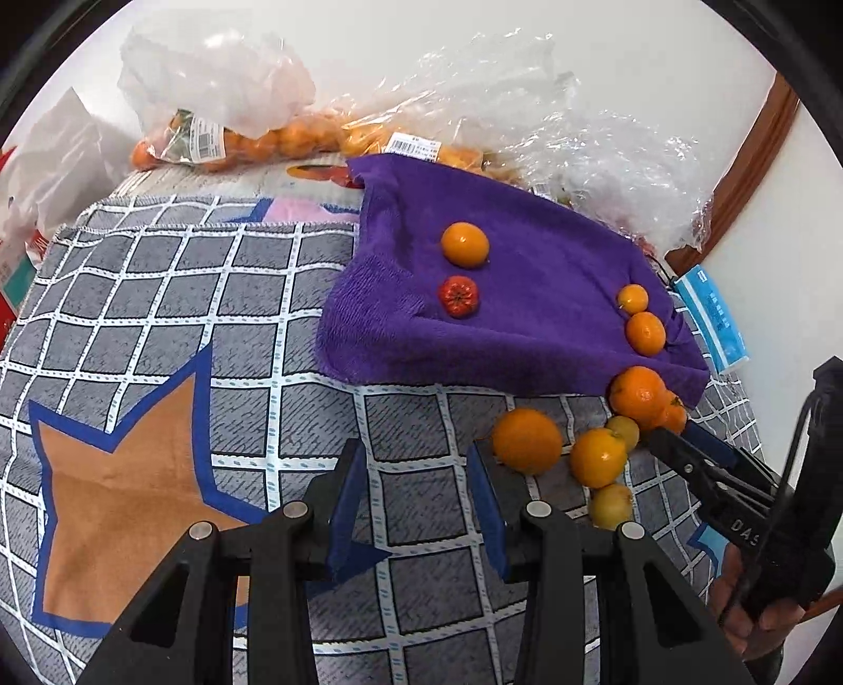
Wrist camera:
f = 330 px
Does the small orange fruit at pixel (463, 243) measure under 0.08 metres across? yes
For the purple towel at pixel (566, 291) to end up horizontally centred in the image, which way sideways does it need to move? left
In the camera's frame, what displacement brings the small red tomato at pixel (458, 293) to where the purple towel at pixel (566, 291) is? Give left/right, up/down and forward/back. right by 0.108 metres, up by 0.025 metres and forward by 0.077 metres
